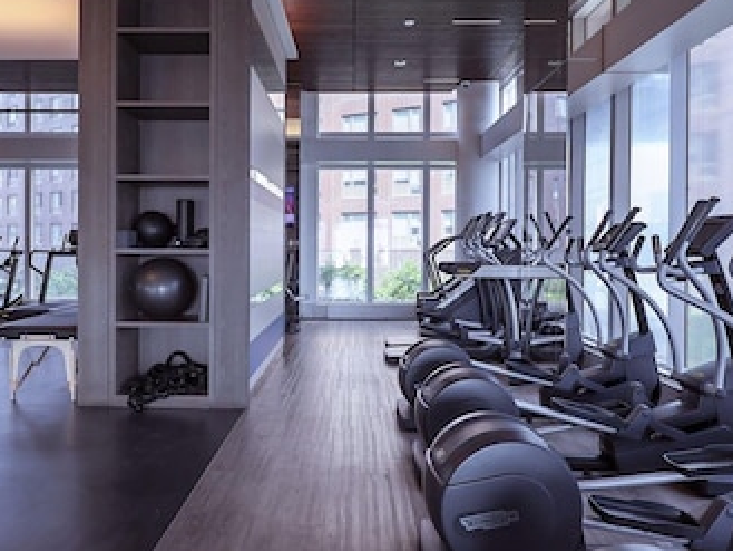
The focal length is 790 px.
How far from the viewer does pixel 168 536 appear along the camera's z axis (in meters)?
3.16

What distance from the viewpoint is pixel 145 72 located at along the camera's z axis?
6.15 metres

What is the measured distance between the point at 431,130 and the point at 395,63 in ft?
8.45

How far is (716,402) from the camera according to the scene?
167 inches

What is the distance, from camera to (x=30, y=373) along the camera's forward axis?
685 cm

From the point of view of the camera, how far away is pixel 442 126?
13.6 m

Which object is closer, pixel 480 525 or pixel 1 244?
pixel 480 525

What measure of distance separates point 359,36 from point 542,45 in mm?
2525

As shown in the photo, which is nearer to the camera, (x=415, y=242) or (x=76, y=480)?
(x=76, y=480)

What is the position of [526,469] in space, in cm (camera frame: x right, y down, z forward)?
(49, 60, 252)

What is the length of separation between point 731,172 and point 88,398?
4.92m

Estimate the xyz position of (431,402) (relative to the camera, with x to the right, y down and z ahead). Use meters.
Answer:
(0.30, 0.60, 3.77)

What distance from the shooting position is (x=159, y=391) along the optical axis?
5.68 metres

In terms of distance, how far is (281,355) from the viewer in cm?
884

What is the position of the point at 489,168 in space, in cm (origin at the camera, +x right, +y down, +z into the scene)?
(197, -174, 1302)

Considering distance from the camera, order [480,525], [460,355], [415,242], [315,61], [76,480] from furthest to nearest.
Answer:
[415,242] > [315,61] > [460,355] > [76,480] > [480,525]

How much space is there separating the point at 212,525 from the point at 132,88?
375 cm

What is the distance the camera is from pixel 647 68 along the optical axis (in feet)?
23.4

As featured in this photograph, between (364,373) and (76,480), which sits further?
(364,373)

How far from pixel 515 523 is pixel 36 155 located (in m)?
11.9

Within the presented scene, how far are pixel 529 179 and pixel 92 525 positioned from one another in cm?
604

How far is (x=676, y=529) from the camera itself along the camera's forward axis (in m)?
2.96

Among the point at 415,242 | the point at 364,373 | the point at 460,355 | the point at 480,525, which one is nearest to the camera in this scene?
the point at 480,525
